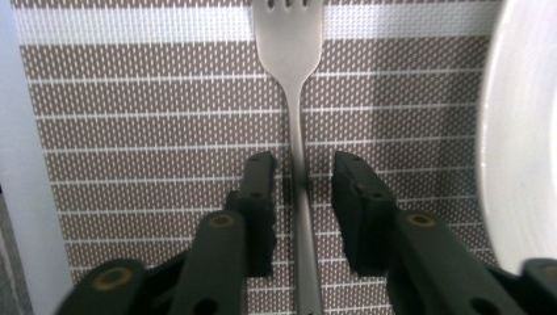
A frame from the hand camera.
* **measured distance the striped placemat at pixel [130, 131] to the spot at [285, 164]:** 2.4 inches
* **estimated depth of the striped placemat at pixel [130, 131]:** 4.2 inches
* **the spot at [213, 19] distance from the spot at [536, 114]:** 4.2 inches
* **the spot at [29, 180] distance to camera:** 4.4 inches
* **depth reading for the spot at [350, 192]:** 3.1 inches
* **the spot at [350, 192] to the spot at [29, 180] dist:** 4.8 inches
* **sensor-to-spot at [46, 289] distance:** 4.9 inches
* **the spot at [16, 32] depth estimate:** 3.8 inches
